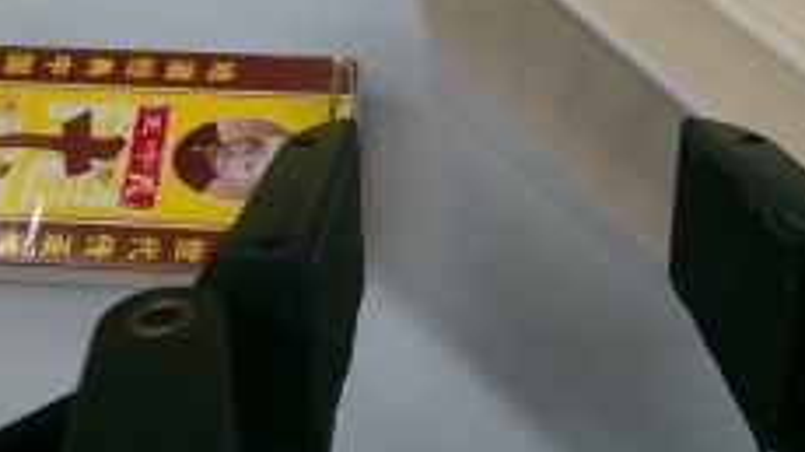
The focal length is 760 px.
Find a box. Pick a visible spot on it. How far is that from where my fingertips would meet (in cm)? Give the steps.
Where the fingertips would meet: pixel (514, 167), depth ≈ 11.2 cm
Box: pixel (71, 162), depth ≈ 18.8 cm
Forward = object depth - fingertip depth = 18.8 - 11.2 = 7.6 cm
Right of the fingertips ≈ -10.4 cm
Down from the fingertips ≈ 0.4 cm
Total distance = √(forward² + right² + down²) = √(7.6² + (-10.4)² + 0.4²) = 12.9 cm
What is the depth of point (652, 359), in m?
0.195
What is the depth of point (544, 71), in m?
0.161
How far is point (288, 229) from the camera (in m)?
0.077
